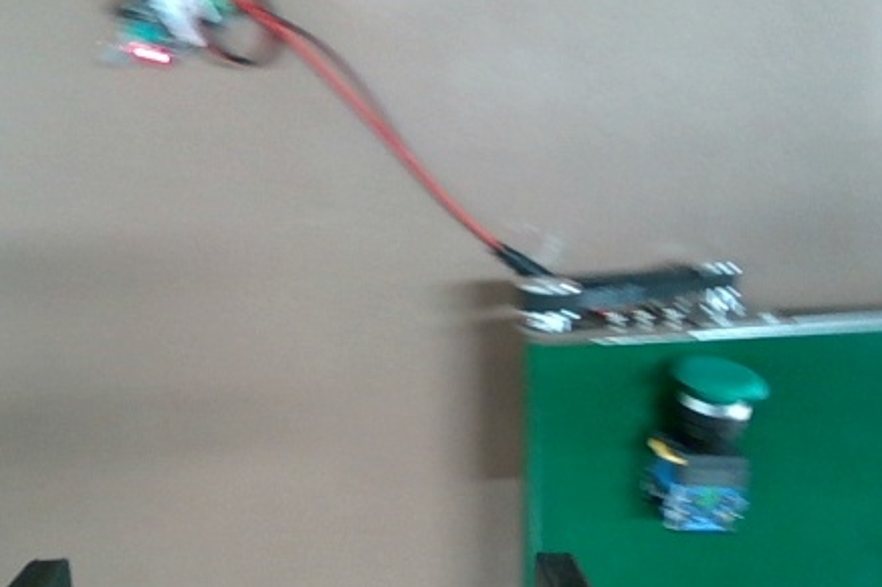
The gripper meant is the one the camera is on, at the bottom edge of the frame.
Along the gripper's pointing direction, would the green-capped button near (711, 380) lie beyond a 13 centimeters advance? Reply YES or NO.
Answer: YES
Am I to the right of the green-capped button near (711, 380), meaning I should slide left? Reply YES or NO.
Answer: NO
